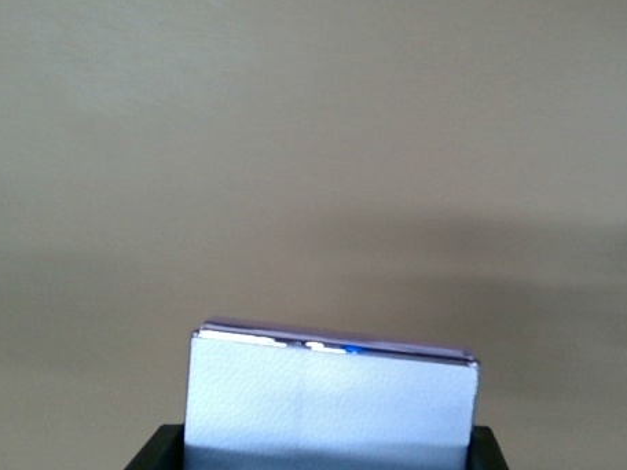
Q1. Depth of point (552, 417) from the viewer? A rough figure will do. Spell it out.
A1. four hundred thirty-four millimetres

Q2. Looking at this photo, what's the depth of point (114, 465)? A rough figure will do. Spell it out.
A2. four hundred sixty-one millimetres

Q3. If I'm looking through this camera, how far away is point (178, 102)? A rough figure will do. Spell it out.
A3. four hundred two millimetres

Q4. Of point (611, 103) and point (433, 400), which is a longer way from the camera?
A4. point (611, 103)

Q5. I want to know how far point (105, 103) is from the camera. A rough figure will do. Spell it out.
A5. four hundred five millimetres

Q6. please estimate depth for point (391, 13)
A rough figure will do. Spell it out.
A6. three hundred eighty-two millimetres

